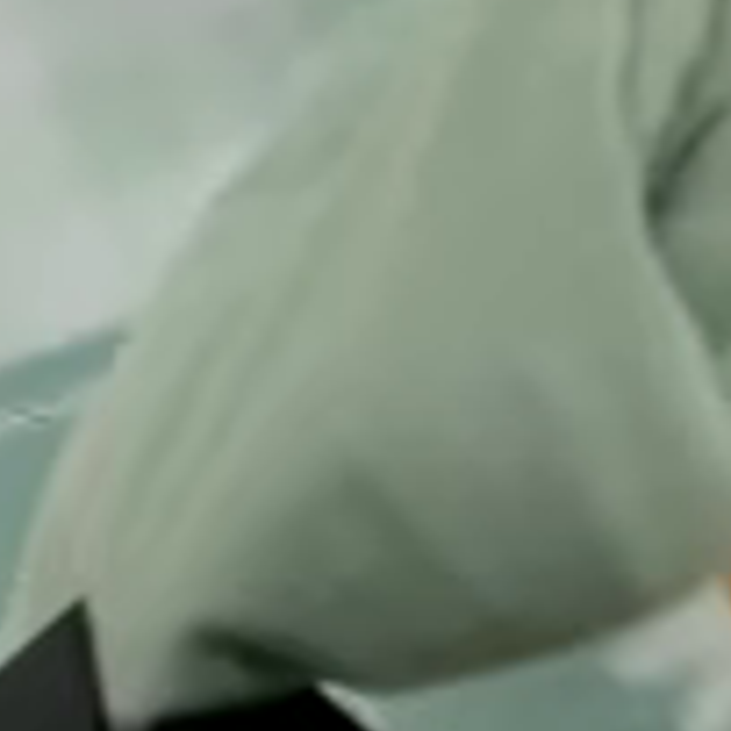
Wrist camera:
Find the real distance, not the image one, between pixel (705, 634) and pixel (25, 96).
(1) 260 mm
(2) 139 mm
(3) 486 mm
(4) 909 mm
1
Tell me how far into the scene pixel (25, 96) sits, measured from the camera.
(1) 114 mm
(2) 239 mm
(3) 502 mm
3
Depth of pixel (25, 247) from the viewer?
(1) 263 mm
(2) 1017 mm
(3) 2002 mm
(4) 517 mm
4
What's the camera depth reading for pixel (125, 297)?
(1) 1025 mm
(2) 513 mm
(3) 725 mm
2
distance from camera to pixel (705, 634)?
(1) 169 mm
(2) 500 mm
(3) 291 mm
2
